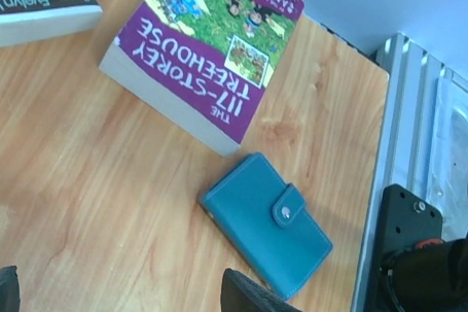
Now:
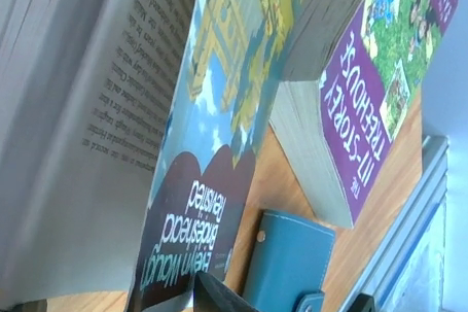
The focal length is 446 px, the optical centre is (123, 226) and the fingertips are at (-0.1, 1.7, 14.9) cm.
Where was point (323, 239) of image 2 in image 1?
[256, 166]
